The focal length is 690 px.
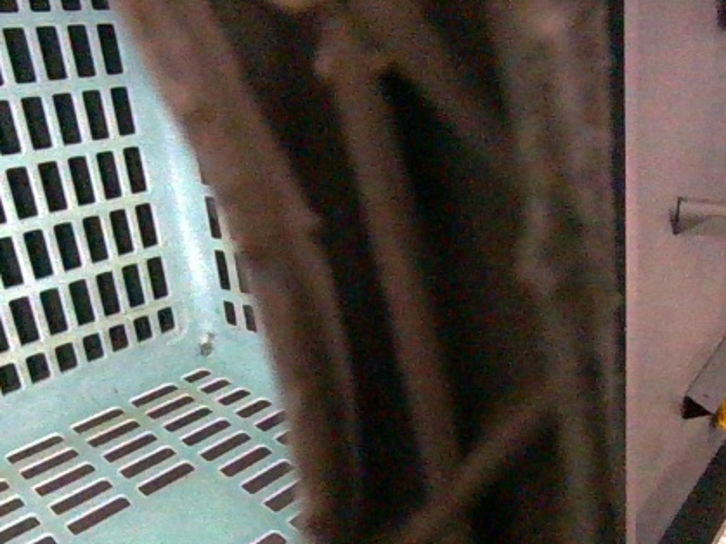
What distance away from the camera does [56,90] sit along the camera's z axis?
0.976 ft

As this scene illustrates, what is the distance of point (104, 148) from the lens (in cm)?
31.5

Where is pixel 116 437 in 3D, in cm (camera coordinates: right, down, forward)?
(-11.1, 7.4, 30.5)

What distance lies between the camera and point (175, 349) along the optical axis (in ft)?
1.15

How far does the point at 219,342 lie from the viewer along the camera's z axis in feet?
1.18

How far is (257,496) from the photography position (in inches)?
10.40

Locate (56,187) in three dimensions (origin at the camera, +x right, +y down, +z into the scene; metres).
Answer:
(-0.134, -0.036, 0.304)

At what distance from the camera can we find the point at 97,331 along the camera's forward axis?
1.062 ft

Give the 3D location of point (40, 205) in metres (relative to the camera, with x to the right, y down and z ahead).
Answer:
(-0.139, -0.028, 0.300)

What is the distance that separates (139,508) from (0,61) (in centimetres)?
18.6

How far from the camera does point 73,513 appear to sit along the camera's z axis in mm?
259

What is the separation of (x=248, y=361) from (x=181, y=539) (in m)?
0.11

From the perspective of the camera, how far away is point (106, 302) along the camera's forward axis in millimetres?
325

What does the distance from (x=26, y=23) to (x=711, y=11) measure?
34.53 inches

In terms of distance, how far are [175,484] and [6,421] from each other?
3.43 inches

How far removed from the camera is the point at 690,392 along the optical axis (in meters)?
1.07
